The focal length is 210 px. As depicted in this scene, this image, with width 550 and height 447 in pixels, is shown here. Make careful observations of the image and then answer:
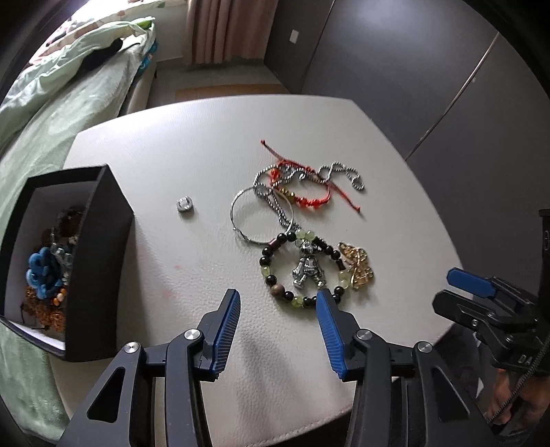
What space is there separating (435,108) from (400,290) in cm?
56.8

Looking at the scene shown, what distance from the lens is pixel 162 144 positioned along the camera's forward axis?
17.6 cm

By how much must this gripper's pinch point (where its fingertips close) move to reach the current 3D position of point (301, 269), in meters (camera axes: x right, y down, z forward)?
(0.018, -0.013, 0.019)

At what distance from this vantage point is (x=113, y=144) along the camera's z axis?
0.17 meters

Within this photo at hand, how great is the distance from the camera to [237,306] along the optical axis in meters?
0.10

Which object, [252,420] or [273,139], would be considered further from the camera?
[273,139]

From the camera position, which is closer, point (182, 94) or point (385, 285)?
point (385, 285)

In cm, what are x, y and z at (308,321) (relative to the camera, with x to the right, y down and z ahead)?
(2.2, 5.6, 13.6)

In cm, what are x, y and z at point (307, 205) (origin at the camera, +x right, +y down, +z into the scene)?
(2.6, -2.9, 17.6)

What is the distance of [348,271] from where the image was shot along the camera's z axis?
0.512 feet

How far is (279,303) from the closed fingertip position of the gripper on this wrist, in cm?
1.2

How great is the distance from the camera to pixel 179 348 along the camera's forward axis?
62mm

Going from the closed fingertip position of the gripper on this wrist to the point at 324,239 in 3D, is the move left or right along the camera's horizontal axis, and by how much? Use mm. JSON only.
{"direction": "right", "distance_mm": 39}

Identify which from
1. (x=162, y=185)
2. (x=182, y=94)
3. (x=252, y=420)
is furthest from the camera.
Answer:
(x=182, y=94)

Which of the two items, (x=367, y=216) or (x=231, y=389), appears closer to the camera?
(x=231, y=389)

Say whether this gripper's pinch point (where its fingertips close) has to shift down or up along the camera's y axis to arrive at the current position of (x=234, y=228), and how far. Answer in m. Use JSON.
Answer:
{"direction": "up", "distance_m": 0.042}

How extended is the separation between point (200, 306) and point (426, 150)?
26.02 inches

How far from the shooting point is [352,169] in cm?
20.8

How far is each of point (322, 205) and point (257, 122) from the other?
0.407 ft

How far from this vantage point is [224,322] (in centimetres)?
8.1

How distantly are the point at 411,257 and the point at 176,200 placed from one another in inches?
8.58

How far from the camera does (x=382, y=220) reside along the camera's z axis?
188mm

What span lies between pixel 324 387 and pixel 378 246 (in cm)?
12.6

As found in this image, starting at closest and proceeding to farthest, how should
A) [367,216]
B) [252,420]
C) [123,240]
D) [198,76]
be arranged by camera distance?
1. [252,420]
2. [123,240]
3. [367,216]
4. [198,76]

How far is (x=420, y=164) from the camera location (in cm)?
49.6

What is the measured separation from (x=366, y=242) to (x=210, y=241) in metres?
0.13

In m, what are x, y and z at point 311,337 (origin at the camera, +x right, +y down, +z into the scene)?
(0.024, 0.066, 0.131)
